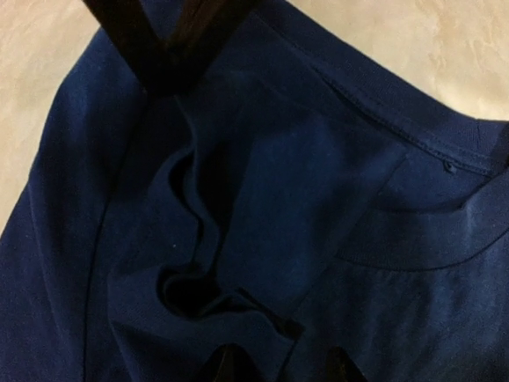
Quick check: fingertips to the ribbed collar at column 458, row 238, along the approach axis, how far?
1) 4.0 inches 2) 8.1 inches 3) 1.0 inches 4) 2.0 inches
3
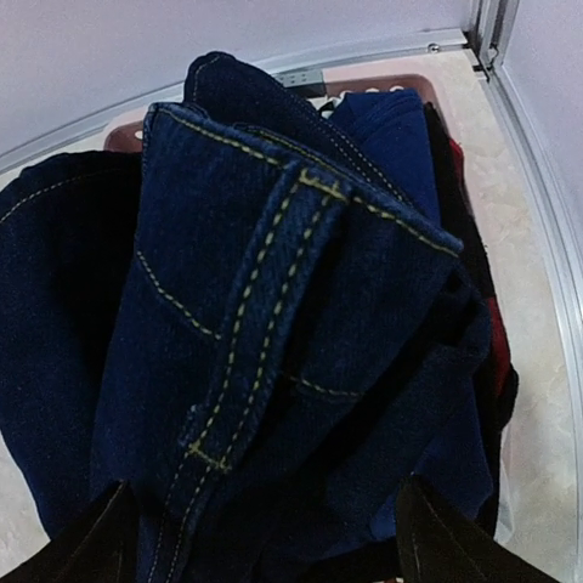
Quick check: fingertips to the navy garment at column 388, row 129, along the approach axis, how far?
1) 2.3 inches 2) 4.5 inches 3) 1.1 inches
2
